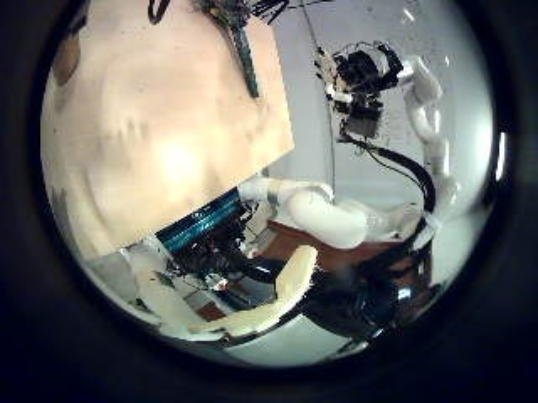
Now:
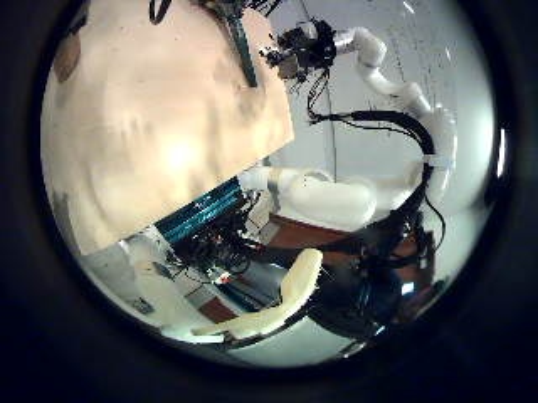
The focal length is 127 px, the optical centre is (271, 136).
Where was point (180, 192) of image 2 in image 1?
[180, 203]
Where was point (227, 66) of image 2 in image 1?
[229, 75]
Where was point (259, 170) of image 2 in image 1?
[259, 180]
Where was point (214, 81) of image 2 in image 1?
[214, 90]
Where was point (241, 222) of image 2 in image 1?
[239, 231]
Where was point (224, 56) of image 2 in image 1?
[225, 64]
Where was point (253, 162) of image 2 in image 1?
[253, 172]
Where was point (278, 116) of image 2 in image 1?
[278, 127]
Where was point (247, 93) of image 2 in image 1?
[249, 103]
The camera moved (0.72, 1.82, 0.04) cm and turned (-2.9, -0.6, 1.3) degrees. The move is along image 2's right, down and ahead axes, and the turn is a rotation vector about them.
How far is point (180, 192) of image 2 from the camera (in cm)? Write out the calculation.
Same point in image 1: (180, 203)
Lens distortion: too large to triangulate
Depth ~ 25.9 cm
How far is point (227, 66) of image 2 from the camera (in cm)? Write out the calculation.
Same point in image 1: (229, 75)
Lens distortion: too large to triangulate
Depth ~ 39.4 cm
